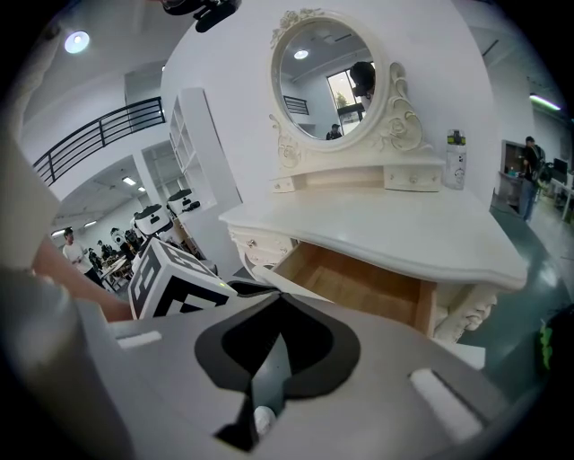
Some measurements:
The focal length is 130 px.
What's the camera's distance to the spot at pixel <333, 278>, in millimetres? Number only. 321
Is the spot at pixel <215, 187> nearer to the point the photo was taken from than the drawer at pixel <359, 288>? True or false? false
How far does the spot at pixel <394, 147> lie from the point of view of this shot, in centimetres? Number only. 35.2
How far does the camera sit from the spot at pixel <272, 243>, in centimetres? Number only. 44.0
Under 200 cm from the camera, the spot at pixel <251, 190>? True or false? true
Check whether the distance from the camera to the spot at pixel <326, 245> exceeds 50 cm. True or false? false
